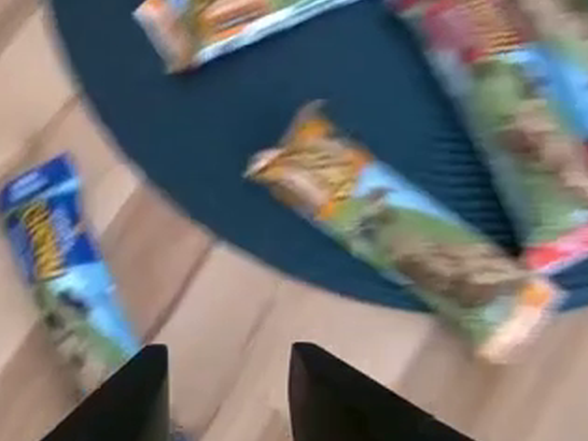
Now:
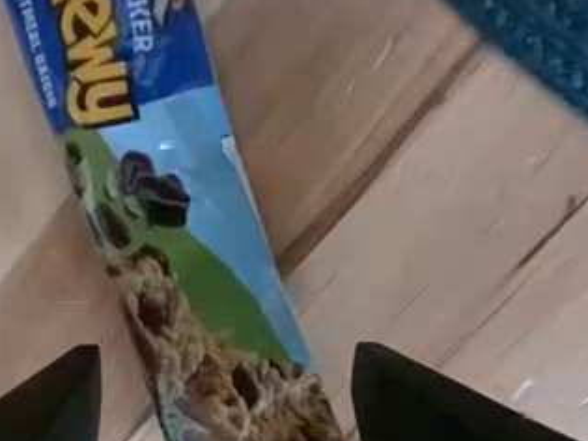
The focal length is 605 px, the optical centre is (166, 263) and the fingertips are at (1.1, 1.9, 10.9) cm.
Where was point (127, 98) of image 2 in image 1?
[61, 266]
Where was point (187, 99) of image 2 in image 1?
[88, 267]
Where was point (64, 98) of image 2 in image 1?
[32, 271]
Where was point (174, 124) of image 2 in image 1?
[82, 277]
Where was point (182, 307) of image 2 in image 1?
[89, 355]
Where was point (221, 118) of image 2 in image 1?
[101, 276]
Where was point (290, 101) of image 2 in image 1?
[135, 272]
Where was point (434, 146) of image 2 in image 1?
[202, 285]
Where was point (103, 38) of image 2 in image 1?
[49, 245]
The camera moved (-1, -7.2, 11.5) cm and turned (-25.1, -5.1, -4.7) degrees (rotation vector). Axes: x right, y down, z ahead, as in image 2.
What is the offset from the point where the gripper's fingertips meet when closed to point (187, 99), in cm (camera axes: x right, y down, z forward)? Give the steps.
Match in image 1: (88, 267)
Lens distortion: small
Without the rotation = (88, 267) rotated by (25.1, 5.1, 4.7) degrees = (150, -19)
Disparity in y = -19 − 99 = -118 px
Pixels from centre = -19 − 263 = -282 px
Depth = (focal length × move down − pixels from centre × move ahead) ÷ disparity = (605 × (-7.2) − (-282) × 11.5) ÷ (-118) = (-4356 − (-3243)) ÷ (-118) = -1113 ÷ (-118) = 9.4 cm
Right of the camera = (x − centre x) × depth ÷ focal length = (187 − 166) × 9.4 ÷ 605 = 0.3 cm
Down from the camera = (y − centre y) × depth ÷ focal length = (99 − 263) × 9.4 ÷ 605 = -2.5 cm
Offset = (right, down, depth) − fingertips = (0.3, -2.5, 9.4) − (1.1, 1.9, 10.9) = (-0.8, -4.4, -1.5) cm
If I closed now, would that point be between the fingertips? no
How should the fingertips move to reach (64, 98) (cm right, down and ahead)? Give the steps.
Match in image 1: (32, 271)
Lens distortion: small
Without the rotation = (32, 271) rotated by (25.1, 5.1, 4.7) degrees = (89, -19)
Disparity in y = -19 − 98 = -117 px
Pixels from centre = -19 − 263 = -282 px
Depth = (focal length × move down − pixels from centre × move ahead) ÷ disparity = (605 × (-7.2) − (-282) × 11.5) ÷ (-117) = (-4356 − (-3243)) ÷ (-117) = -1113 ÷ (-117) = 9.5 cm
Right of the camera = (x − centre x) × depth ÷ focal length = (64 − 166) × 9.5 ÷ 605 = -1.6 cm
Down from the camera = (y − centre y) × depth ÷ focal length = (98 − 263) × 9.5 ÷ 605 = -2.6 cm
Offset = (right, down, depth) − fingertips = (-1.6, -2.6, 9.5) − (1.1, 1.9, 10.9) = (-2.7, -4.5, -1.4) cm
If I closed now, would that point be between the fingertips? no
